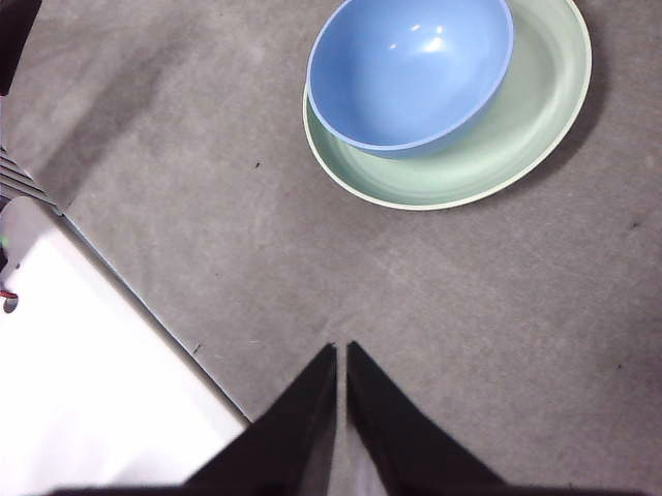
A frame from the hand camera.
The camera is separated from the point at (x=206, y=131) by 42.6 cm.
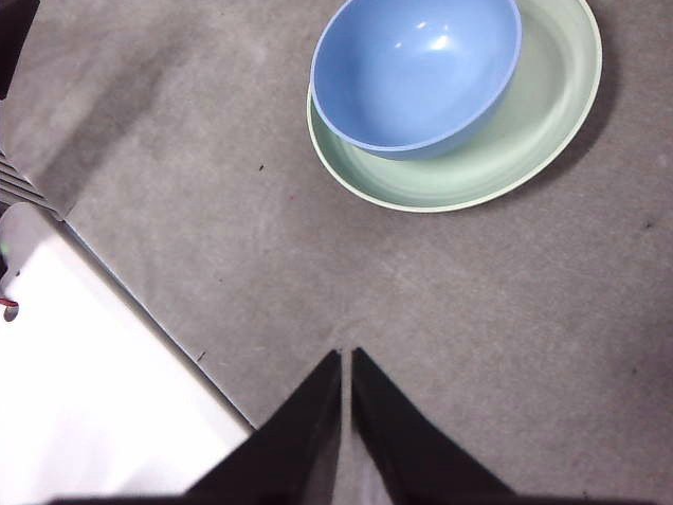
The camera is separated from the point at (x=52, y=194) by 48.4 cm.
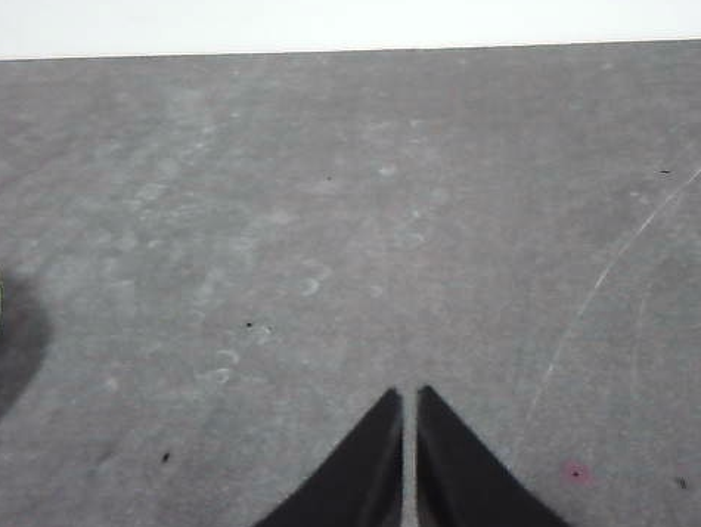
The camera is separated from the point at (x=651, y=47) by 62.4 cm.
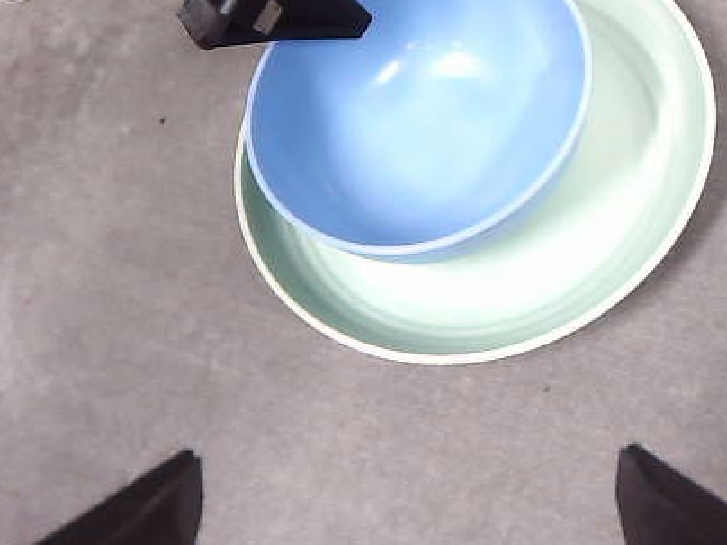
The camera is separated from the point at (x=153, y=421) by 35.7 cm.
